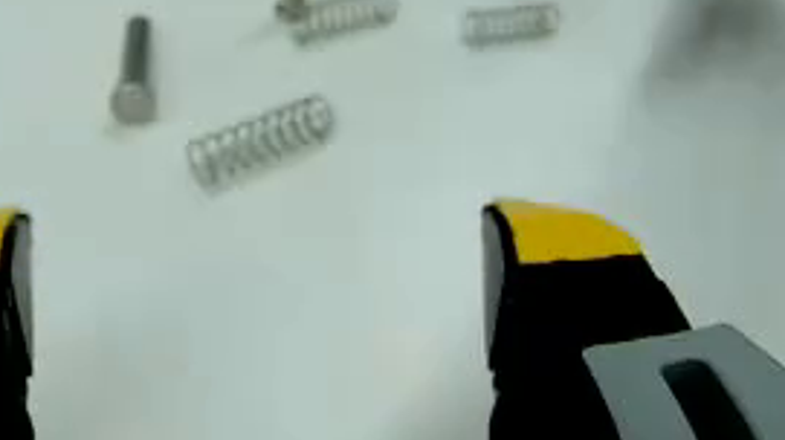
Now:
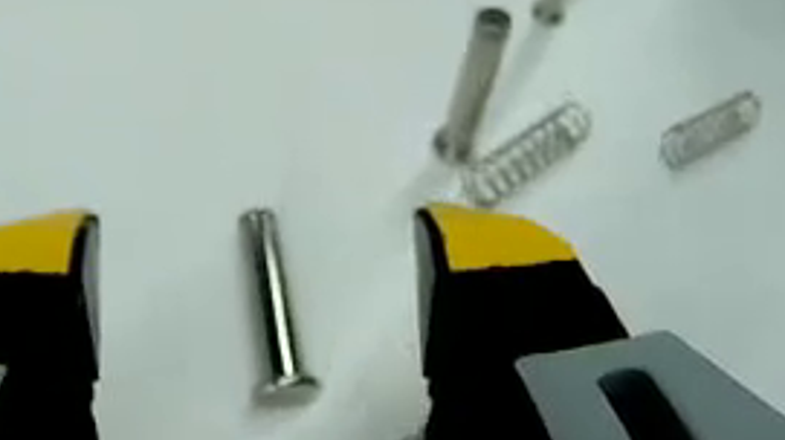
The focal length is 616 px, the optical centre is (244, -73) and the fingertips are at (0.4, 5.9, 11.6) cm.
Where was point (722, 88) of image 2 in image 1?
out of view
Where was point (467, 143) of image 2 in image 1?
[300, 8]
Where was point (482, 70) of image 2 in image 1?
out of view
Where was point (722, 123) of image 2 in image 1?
[524, 22]
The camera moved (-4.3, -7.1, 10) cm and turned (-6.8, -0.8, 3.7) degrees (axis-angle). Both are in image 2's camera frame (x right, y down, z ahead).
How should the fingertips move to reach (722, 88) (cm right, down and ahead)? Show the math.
Same point in image 1: out of view, so can't triangulate
Depth by eye ≈ 19.9 cm
Right of the camera ≈ 20.6 cm
Down from the camera ≈ 6.9 cm
From the fingertips = (right, down, depth) - fingertips = (20.6, 6.9, 19.9) - (0.4, 5.9, 11.6) = (20.2, 1.0, 8.3) cm
Between the fingers? no
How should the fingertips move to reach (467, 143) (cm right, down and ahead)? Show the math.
Same point in image 1: (300, 8)
Lens distortion: too large to triangulate
Depth by eye ≈ 18.5 cm
Right of the camera ≈ 7.4 cm
Down from the camera ≈ 7.1 cm
From the fingertips = (right, down, depth) - fingertips = (7.4, 7.1, 18.5) - (0.4, 5.9, 11.6) = (7.0, 1.2, 6.9) cm
Between the fingers? no
